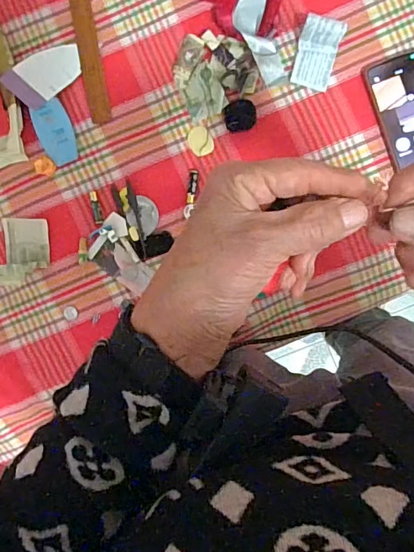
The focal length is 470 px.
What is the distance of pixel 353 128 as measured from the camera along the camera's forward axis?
0.599 metres

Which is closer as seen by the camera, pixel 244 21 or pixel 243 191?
pixel 243 191

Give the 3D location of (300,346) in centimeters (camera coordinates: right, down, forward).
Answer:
(24.2, 18.2, 125.2)

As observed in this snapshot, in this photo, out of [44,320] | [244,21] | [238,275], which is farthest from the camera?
[44,320]

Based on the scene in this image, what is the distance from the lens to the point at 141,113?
0.607m

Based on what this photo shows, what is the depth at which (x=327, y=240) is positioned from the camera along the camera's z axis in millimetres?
255

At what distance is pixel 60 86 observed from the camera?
59.8 cm

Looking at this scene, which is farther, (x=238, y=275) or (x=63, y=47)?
(x=63, y=47)

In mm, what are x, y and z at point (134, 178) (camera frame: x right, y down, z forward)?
(-94, -128, 610)

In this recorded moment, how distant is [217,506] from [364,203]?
170mm

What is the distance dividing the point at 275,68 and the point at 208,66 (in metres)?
0.084

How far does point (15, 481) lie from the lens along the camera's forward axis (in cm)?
27.1

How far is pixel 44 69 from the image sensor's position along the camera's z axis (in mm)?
594

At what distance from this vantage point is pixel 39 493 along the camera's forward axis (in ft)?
0.875

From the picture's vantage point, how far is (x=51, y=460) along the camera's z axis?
272 mm

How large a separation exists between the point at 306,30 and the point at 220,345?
459 millimetres

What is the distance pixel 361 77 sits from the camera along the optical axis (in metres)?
0.596

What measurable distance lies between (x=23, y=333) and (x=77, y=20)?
1.370ft

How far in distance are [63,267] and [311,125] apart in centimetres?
36.7

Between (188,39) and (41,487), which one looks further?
(188,39)

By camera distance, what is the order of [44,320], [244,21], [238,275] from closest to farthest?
[238,275]
[244,21]
[44,320]

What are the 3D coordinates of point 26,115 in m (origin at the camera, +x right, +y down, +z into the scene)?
(-0.232, -0.206, 0.592)

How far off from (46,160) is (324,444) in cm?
48.6
